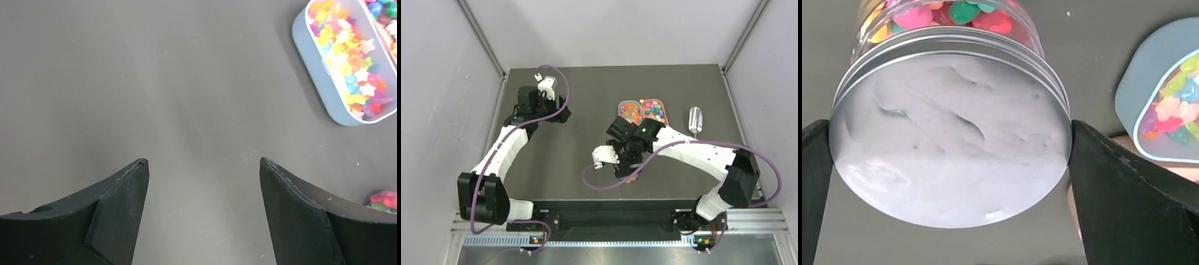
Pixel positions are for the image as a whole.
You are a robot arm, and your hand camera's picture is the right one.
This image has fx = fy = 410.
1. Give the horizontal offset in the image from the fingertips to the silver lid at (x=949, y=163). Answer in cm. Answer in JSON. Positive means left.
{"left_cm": 0.1}
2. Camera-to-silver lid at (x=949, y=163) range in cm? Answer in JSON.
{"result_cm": 13.6}
